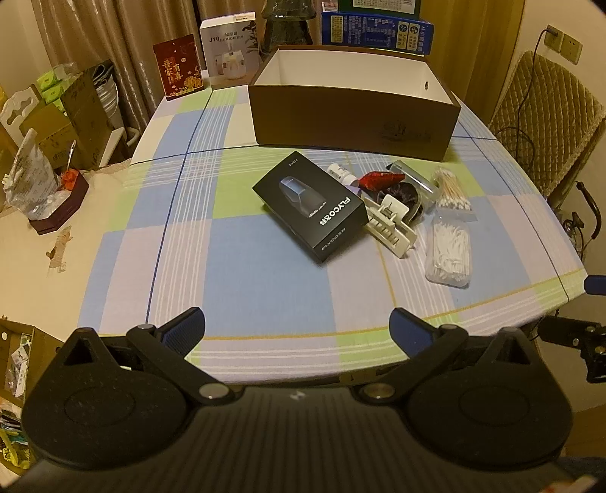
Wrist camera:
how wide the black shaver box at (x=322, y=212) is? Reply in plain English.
I'd estimate 0.080 m.

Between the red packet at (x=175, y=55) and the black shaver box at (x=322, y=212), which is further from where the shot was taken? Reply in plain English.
The red packet is the farther one.

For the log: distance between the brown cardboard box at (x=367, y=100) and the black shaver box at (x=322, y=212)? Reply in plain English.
That's roughly 0.209 m.

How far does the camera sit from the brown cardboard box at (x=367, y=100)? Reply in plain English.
Close to 0.383 m.

